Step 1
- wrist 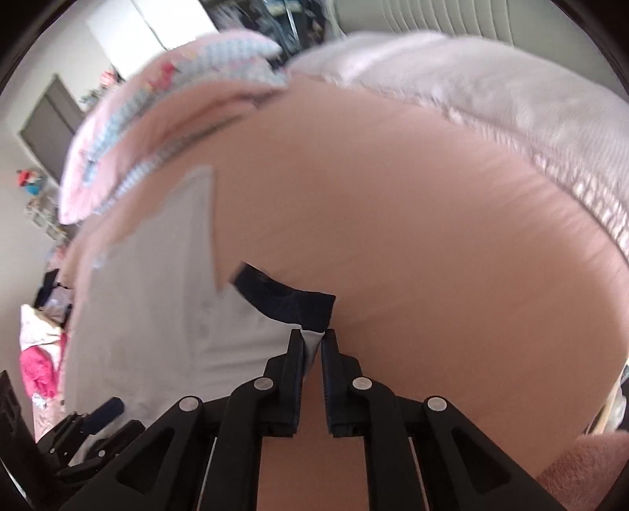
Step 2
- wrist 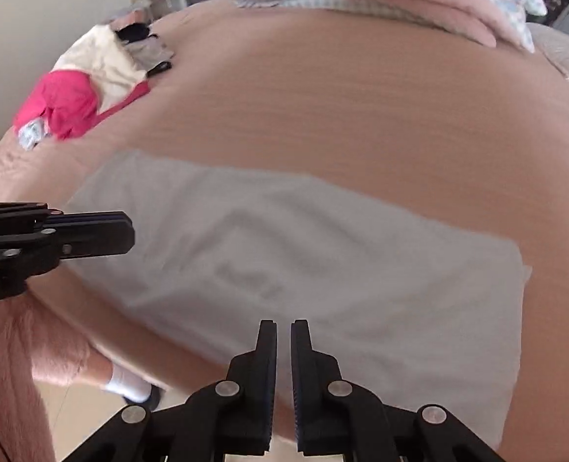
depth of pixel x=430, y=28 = 587 mm
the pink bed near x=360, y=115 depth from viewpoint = 369 mm
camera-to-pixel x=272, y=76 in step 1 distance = 465 mm
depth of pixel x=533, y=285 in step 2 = 204 mm
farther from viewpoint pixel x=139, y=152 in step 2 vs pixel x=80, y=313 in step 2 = Pixel x=139, y=152 in step 2
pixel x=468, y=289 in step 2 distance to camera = 215 mm
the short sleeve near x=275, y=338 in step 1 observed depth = 166 mm
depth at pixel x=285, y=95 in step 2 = 420 mm
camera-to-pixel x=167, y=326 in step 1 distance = 220 mm
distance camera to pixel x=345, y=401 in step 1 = 74 mm
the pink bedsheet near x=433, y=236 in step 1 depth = 171 mm
